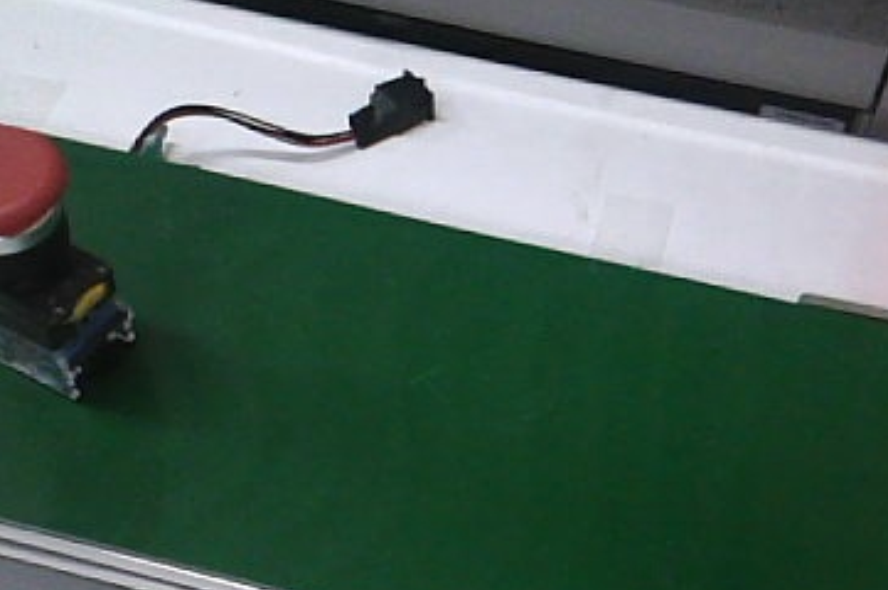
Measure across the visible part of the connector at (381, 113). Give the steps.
Actual size ≈ 3.9 cm
Endpoints: (351, 128), (428, 90)
Size in the image = √((428 - 351)² + (128 - 90)²) = 86 px
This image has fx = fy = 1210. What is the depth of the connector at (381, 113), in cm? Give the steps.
Depth = focal length × actual size / size in the image = 1210 × 3.9 / 86 = 54.9 cm
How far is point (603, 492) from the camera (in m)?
0.359
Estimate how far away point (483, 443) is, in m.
0.366
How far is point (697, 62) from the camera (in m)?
0.556
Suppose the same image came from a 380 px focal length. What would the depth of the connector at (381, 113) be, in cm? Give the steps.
Depth = focal length × actual size / size in the image = 380 × 3.9 / 86 = 17.2 cm
